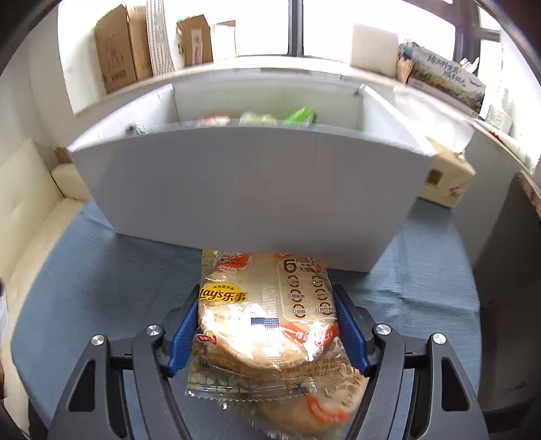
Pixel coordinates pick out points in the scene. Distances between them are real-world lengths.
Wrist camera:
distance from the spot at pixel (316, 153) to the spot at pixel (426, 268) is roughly 172 mm
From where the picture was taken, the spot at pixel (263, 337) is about 82 mm away.
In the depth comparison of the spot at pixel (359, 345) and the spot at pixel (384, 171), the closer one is the spot at pixel (359, 345).
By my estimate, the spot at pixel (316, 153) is 95 mm from the camera.
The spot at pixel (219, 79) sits 230 mm from the camera.
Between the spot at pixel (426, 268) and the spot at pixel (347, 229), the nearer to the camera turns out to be the spot at pixel (347, 229).
